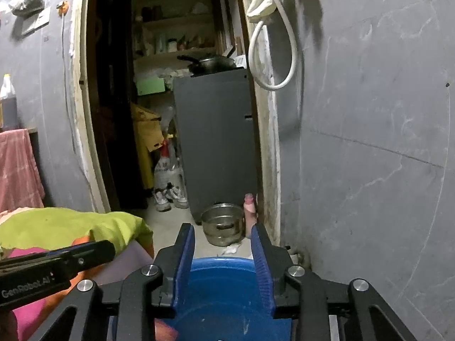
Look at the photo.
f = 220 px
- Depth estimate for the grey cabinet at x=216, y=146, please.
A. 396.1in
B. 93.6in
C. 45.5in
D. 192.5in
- C.
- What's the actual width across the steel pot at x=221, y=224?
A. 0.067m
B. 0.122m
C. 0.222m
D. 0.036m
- C.
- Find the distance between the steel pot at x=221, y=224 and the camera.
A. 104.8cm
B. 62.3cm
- A.
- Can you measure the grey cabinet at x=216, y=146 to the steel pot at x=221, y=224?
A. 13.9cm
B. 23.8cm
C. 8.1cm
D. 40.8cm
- D.
